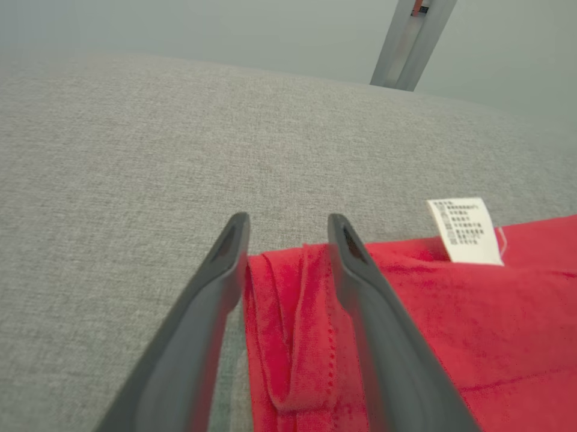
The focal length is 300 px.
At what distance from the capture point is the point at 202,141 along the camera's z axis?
0.611 ft

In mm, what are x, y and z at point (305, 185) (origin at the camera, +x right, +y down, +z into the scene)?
(10, -19, 173)

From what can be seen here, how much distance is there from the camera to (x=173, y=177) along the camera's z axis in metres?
0.162

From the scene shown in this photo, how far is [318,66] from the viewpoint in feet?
1.831

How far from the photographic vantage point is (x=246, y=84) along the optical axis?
252 mm

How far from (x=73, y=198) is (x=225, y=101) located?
130 mm

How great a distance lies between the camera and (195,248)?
0.445ft

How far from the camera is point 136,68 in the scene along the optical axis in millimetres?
247

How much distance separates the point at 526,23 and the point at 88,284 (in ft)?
2.440

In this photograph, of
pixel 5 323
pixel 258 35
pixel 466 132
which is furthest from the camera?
pixel 258 35

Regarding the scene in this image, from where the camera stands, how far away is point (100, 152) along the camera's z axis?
0.550 feet

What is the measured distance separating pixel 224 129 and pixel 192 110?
34 millimetres

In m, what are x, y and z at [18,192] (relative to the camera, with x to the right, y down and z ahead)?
(-0.139, -0.012, 0.141)

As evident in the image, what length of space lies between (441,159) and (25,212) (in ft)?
0.828

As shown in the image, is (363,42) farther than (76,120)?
Yes

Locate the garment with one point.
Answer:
[556,312]

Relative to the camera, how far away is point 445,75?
58.0cm

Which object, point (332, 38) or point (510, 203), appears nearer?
point (510, 203)

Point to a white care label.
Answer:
[466,231]
